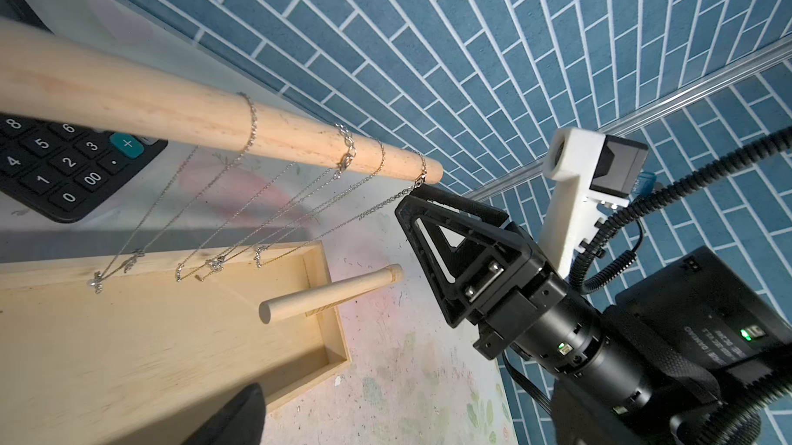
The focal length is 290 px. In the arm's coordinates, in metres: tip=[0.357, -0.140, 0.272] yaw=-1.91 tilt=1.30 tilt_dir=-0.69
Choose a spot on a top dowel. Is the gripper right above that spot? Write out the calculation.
Top dowel: pixel (65, 82)
Where the gripper would land: (138, 429)
Offset right in the image ~ -0.105 m
Offset up in the image ~ 0.045 m
Image right, in the arm's axes = (cos(yaw), sin(yaw)) = (cos(-1.91), sin(-1.91)) = (-0.333, -0.943)
Image up, in the arm's axes = (-sin(yaw), cos(yaw)) = (0.943, -0.333)
Move = offset right * image right + offset up * image up = -0.105 * (-0.333, -0.943) + 0.045 * (0.943, -0.333) = (0.077, 0.084) m
New position = tip + move = (0.357, -0.140) + (0.077, 0.084) = (0.434, -0.056) m
Distance to move = sqrt(0.077**2 + 0.084**2) = 0.114 m
Lined up (within 0.02 m)? 0.114 >= 0.02, so no
